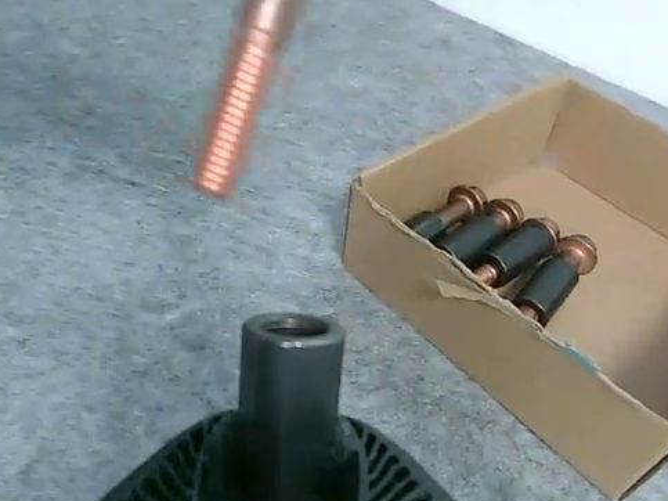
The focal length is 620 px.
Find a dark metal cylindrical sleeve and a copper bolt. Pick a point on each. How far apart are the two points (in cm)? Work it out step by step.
Dark metal cylindrical sleeve: pixel (286, 426), depth ≈ 10.9 cm
Copper bolt: pixel (271, 4), depth ≈ 11.3 cm
Gap in the image plane ≈ 7.5 cm
Depth gap = 11.3 - 10.9 = 0.4 cm
Straight-line distance = sqrt(gap in the image plane^2 + depth gap^2) = sqrt(7.5^2 + 0.4^2) = 7.5 cm
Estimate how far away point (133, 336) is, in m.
0.256
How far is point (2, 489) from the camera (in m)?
0.212
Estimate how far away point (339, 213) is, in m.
0.318
